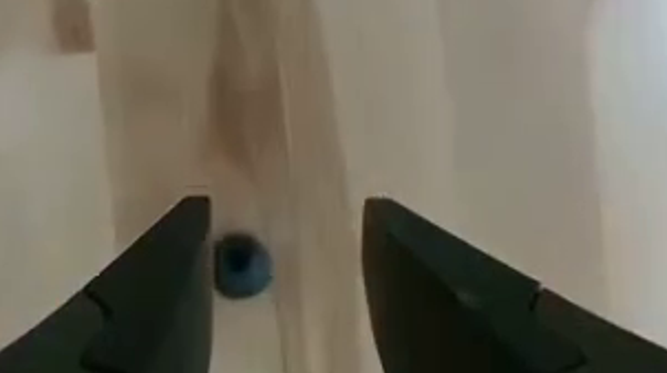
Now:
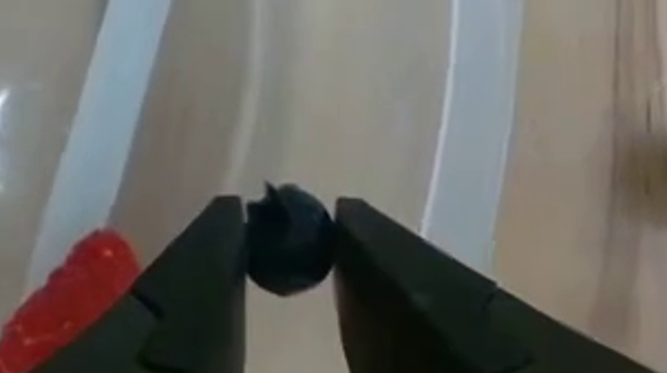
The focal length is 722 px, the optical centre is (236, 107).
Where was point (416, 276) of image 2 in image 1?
on the gripper
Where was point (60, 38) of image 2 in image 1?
out of view
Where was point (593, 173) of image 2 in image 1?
out of view
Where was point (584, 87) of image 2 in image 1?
out of view
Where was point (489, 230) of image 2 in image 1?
out of view
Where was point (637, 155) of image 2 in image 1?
out of view
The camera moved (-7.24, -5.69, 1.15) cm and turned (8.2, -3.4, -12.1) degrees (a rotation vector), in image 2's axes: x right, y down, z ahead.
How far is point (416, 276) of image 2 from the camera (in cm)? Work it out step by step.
Same point in image 1: it moves with the camera, so can't triangulate
Estimated depth: about 7.9 cm
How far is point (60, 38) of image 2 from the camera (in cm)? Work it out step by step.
Same point in image 1: out of view, so can't triangulate
Estimated depth: about 15.0 cm
